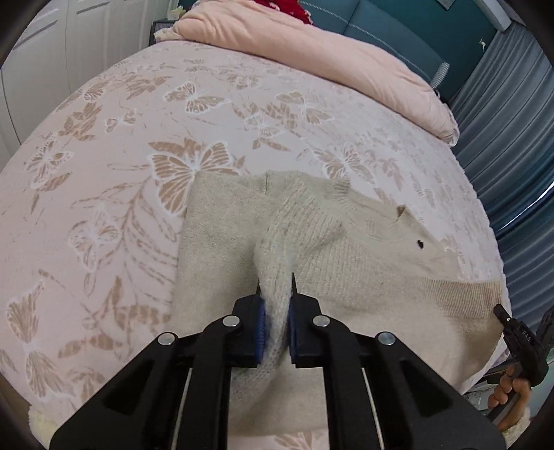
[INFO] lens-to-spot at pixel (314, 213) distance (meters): 0.17
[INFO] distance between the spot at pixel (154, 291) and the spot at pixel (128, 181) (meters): 0.14
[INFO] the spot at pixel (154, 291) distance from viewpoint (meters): 0.17
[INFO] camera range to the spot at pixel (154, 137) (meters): 0.26
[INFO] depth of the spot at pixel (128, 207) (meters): 0.20
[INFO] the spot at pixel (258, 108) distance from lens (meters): 0.39
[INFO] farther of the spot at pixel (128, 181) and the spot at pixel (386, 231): spot at pixel (386, 231)
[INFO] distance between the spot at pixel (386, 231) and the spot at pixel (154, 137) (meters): 0.40
